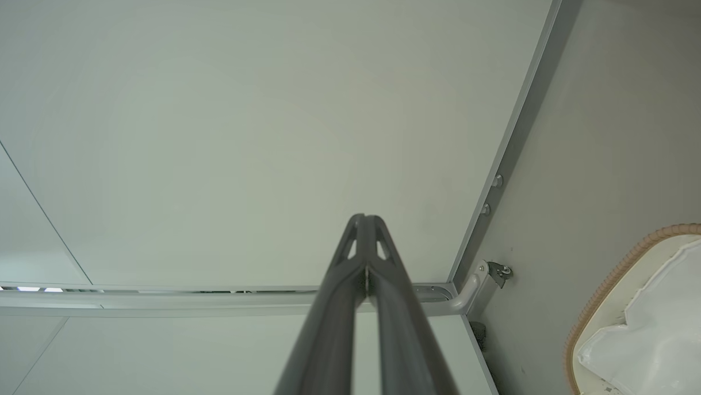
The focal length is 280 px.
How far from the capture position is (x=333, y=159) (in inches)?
26.83

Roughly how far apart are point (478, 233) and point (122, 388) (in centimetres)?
102.6

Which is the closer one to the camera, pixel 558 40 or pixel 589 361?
pixel 589 361

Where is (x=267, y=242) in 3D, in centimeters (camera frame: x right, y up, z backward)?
(-23.6, -12.9, -80.7)

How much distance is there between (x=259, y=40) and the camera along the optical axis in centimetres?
53.6

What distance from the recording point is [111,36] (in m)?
0.509

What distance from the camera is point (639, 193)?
421 mm

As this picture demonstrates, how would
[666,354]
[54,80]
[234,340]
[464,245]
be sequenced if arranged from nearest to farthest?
[666,354] < [54,80] < [234,340] < [464,245]

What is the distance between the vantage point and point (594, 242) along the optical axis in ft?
1.635

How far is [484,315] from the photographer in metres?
0.858

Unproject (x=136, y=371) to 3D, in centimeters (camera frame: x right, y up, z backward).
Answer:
(-50.8, -41.1, -65.0)

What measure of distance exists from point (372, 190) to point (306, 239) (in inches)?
9.67

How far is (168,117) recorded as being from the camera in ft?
1.957

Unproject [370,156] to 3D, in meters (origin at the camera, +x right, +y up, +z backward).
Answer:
(0.049, 0.099, -0.681)

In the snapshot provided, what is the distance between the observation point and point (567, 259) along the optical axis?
1.828ft

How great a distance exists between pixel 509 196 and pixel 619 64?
0.377m

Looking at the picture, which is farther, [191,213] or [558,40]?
[191,213]

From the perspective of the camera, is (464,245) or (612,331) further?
(464,245)

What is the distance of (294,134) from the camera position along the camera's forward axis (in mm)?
641

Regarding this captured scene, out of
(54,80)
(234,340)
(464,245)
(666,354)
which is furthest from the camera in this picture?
(464,245)

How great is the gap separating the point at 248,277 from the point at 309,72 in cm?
63.7

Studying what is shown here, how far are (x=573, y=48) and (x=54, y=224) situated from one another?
4.276 feet

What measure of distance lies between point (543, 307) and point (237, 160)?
78.2cm
